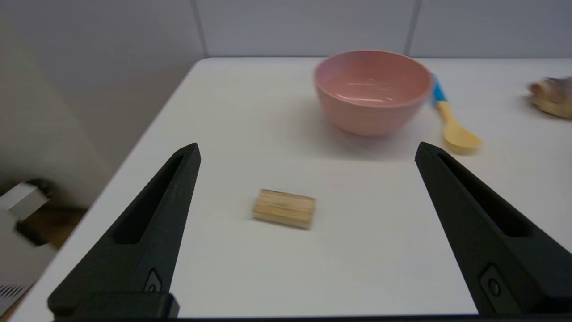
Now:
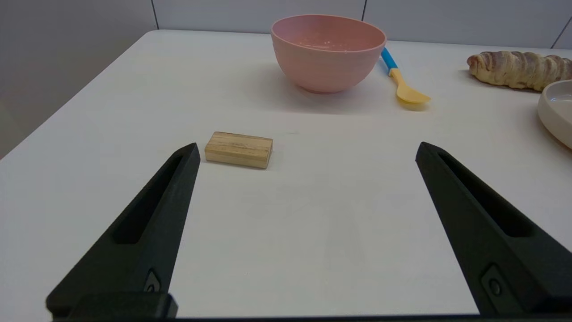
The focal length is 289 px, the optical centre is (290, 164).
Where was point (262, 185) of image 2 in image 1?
[304, 248]
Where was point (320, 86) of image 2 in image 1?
[363, 133]
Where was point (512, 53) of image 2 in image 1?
out of view
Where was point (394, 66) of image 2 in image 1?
[443, 99]
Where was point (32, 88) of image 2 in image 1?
[104, 113]
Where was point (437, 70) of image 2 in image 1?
[492, 99]
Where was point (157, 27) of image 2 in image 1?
[206, 54]
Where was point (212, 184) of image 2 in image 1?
[259, 245]
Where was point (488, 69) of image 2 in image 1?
[552, 100]
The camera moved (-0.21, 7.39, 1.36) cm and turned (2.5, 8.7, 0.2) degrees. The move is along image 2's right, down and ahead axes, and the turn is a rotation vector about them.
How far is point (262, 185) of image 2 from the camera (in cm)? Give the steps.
Match in image 1: (304, 248)
Lens distortion: small
With the camera's turn undone = (304, 248) rotated by (-2.5, -8.7, -0.2) degrees = (260, 262)
Parallax in y = 262 - 185 = 77 px
Pixels from centre = 262 - 164 = 98 px
Depth = (focal length * move down - pixels from centre * move ahead) / parallax = (289 * 7.39 - 98 * 1.36) / 77 = (2135.71 - 133.28) / 77 = 2002.43 / 77 = 26.0 cm
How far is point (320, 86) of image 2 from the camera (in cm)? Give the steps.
Match in image 1: (363, 133)
Lens distortion: small
With the camera's turn undone = (363, 133) rotated by (-2.5, -8.7, -0.2) degrees = (317, 146)
Parallax in y = 146 - 86 = 60 px
Pixels from centre = 146 - 164 = -18 px
Depth = (focal length * move down - pixels from centre * move ahead) / parallax = (289 * 7.39 - (-18) * 1.36) / 60 = (2135.71 - (-24.48)) / 60 = 2160.19 / 60 = 36.0 cm
